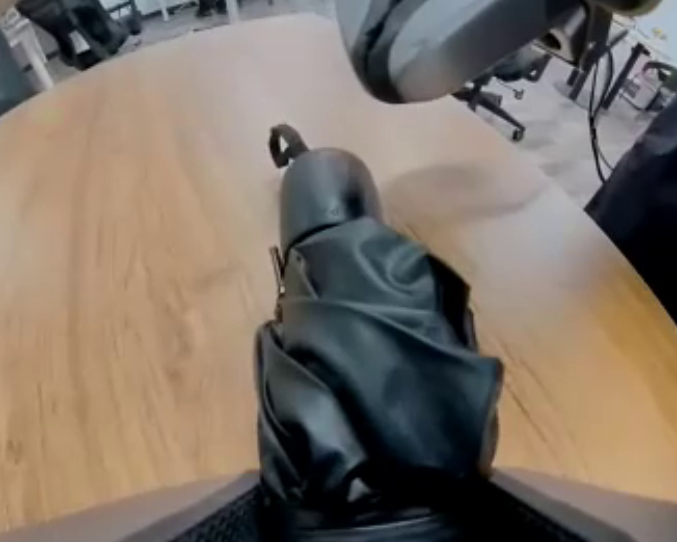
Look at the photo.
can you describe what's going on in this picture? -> a folded black umbrella lies on a wooden table with its handle pointing away from the camera, and the gripper's fingers show along the bottom edge. part of a grey and white piece of equipment hangs into view at the top right. behind the table there's a floor with an office-style chair and some other furniture.
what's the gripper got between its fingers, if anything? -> there's a folded black umbrella between its fingers, though it's hard to tell how firmly it's gripped.
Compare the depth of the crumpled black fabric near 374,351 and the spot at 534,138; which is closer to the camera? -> the crumpled black fabric near 374,351
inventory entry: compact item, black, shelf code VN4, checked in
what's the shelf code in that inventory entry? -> the shelf code is VN4.
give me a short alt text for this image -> a gripper's view of a compact black umbrella on a wood-grain table in an office-like room.
